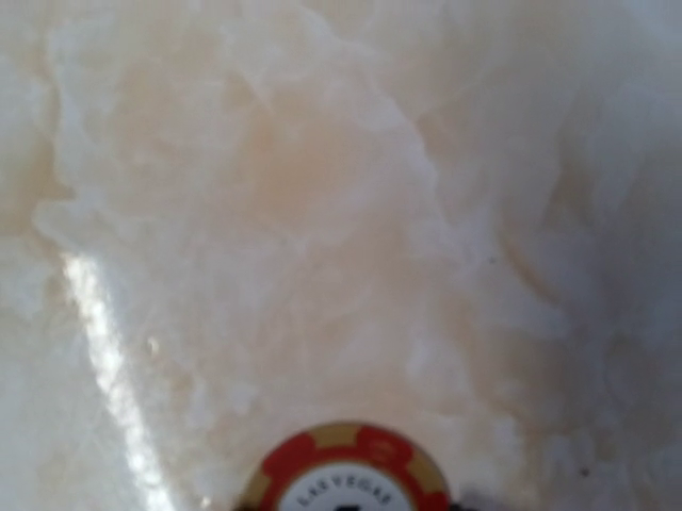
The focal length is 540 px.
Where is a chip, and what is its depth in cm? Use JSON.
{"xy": [346, 465], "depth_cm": 9.6}
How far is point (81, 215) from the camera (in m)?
0.102
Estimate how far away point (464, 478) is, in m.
0.098
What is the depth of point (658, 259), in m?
0.103
